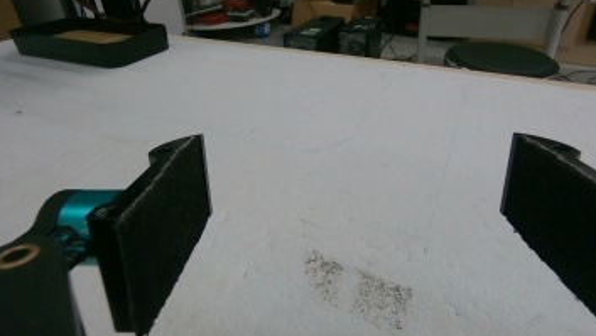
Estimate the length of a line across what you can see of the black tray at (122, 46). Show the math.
Real span ≈ 20.1 cm
Opposite edges: (10, 36), (167, 48)
Apparent span = √((167 - 10)² + (48 - 36)²) = 157 px
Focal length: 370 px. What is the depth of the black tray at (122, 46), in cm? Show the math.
Distance = focal length × real span / apparent span = 370 × 20.1 / 157 = 47.4 cm
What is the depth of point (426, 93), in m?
0.340
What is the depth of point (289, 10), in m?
2.895
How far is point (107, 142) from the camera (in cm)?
28.1
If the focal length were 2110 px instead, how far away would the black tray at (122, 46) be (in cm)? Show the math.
Distance = focal length × real span / apparent span = 2110 × 20.1 / 157 = 270.1 cm
